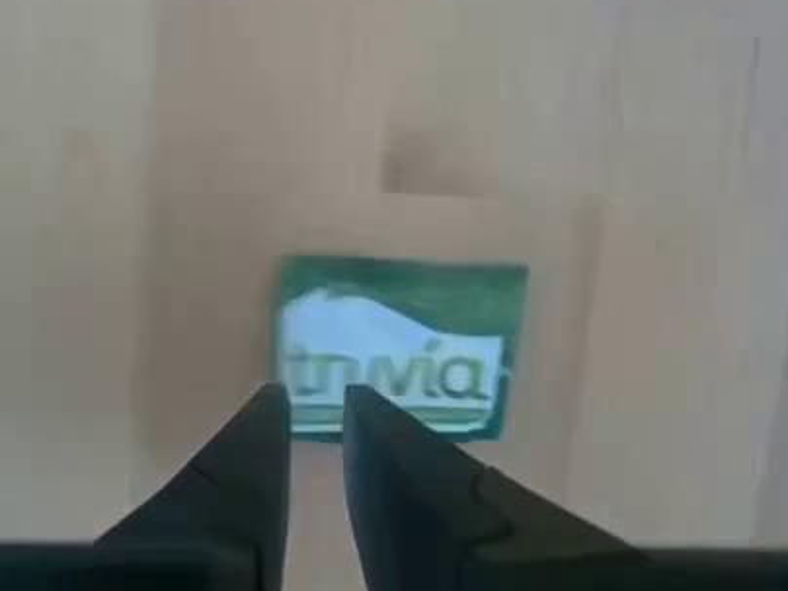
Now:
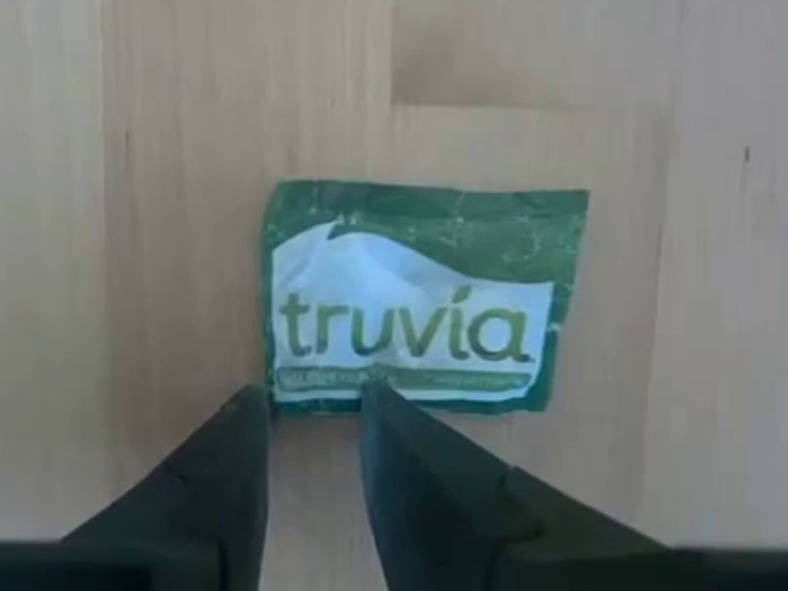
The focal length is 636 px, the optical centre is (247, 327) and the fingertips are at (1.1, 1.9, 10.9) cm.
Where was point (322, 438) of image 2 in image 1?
[320, 460]
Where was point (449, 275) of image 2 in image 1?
[422, 331]
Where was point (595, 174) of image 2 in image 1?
[539, 251]
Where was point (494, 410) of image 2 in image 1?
[459, 439]
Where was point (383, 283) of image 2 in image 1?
[370, 337]
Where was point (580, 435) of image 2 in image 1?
[529, 457]
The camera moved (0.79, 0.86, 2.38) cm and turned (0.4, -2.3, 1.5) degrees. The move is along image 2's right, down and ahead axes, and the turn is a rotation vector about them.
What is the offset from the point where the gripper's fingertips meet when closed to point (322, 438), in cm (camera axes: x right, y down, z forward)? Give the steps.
In image 1: (320, 460)
Lens distortion: small
With the camera's turn undone = (320, 460) rotated by (-0.4, 2.3, -1.5) degrees = (350, 463)
Shift in x = 350 − 322 = 28 px
Pixels from centre = 350 − 247 = 103 px
Depth = (focal length × move right − pixels from centre × move ahead) ÷ shift = (636 × 0.79 − 103 × 2.38) ÷ 28 = (502.44 − 245.14) ÷ 28 = 257.3 ÷ 28 = 9.2 cm
Right of the camera = (x − centre x) × depth ÷ focal length = (322 − 247) × 9.2 ÷ 636 = 1.1 cm
Down from the camera = (y − centre y) × depth ÷ focal length = (438 − 327) × 9.2 ÷ 636 = 1.6 cm
From the fingertips = (right, down, depth) − fingertips = (1.1, 1.6, 9.2) − (1.1, 1.9, 10.9) = (0.0, -0.3, -1.7) cm
Would the fingertips close on that exact spot? yes
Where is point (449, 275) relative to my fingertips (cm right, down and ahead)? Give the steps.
In image 1: (422, 331)
Lens distortion: small
With the camera's turn undone = (422, 331) rotated by (-0.4, 2.3, -1.5) degrees = (450, 331)
Shift in y = 331 − 275 = 56 px
Pixels from centre = 331 − 327 = 4 px
Depth = (focal length × move down − pixels from centre × move ahead) ÷ shift = (636 × 0.86 − 4 × 2.38) ÷ 56 = (546.96 − 9.52) ÷ 56 = 537.44 ÷ 56 = 9.6 cm
Right of the camera = (x − centre x) × depth ÷ focal length = (449 − 247) × 9.6 ÷ 636 = 3.0 cm
Down from the camera = (y − centre y) × depth ÷ focal length = (275 − 327) × 9.6 ÷ 636 = -0.8 cm
From the fingertips = (right, down, depth) − fingertips = (3.0, -0.8, 9.6) − (1.1, 1.9, 10.9) = (1.9, -2.7, -1.3) cm
Would the fingertips close on that exact spot? no
